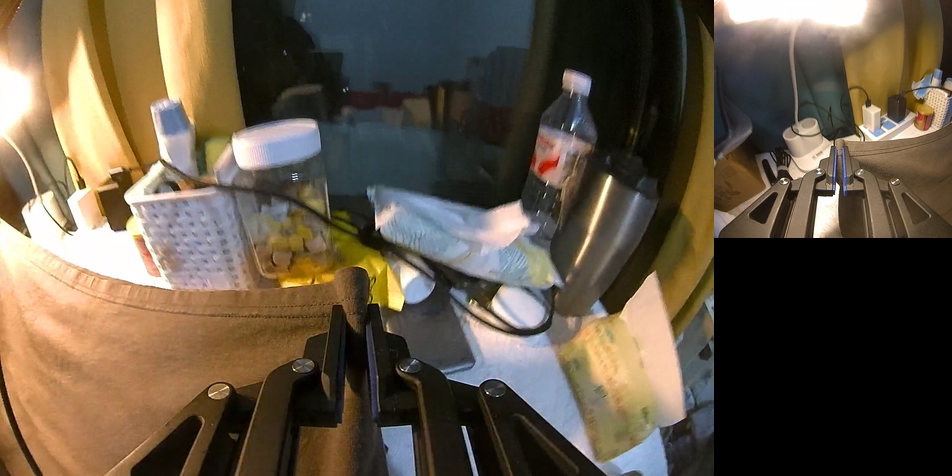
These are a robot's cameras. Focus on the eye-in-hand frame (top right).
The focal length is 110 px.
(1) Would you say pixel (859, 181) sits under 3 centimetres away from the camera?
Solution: no
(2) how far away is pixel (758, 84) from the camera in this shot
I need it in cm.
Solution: 18 centimetres
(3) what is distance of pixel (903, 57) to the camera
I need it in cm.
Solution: 20 centimetres
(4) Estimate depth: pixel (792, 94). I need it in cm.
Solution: 21 centimetres
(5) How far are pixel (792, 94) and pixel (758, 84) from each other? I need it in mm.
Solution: 76 millimetres
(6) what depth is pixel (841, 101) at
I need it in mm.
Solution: 267 millimetres
